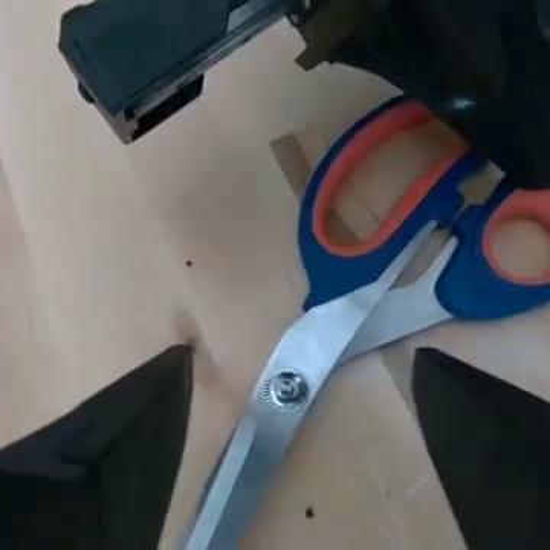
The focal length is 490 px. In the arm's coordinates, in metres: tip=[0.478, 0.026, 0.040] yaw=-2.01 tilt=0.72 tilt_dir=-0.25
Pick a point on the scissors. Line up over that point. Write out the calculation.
Scissors: pixel (355, 317)
Going straight down, the gripper lands at: (308, 379)
Gap right in the picture ≈ 0.014 m
Gap up in the picture ≈ 0.018 m
Picture right, in the arm's axes = (cos(yaw), sin(yaw)) = (cos(-2.01), sin(-2.01)) = (-0.425, -0.905)
Picture up, in the arm's axes = (-sin(yaw), cos(yaw)) = (0.905, -0.425)
Move = gap right × picture right + gap up × picture up = 0.014 × (-0.425, -0.905) + 0.018 × (0.905, -0.425) = (0.010, -0.020) m
Goal = tip + move = (0.478, 0.026) + (0.010, -0.020) = (0.488, 0.006) m
Length of the move = √(0.010² + (-0.020)²) = 0.022 m
Lined up to begin with (within 0.02 m)? 0.022 ≥ 0.02, so no
